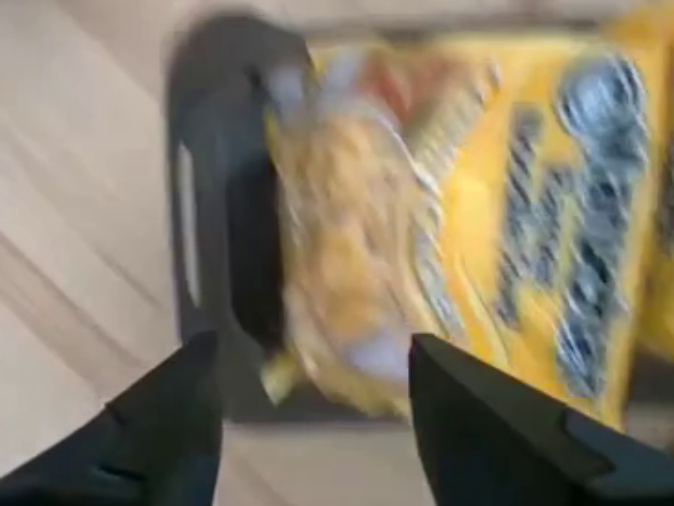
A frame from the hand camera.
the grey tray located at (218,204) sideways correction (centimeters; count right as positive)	-3.5
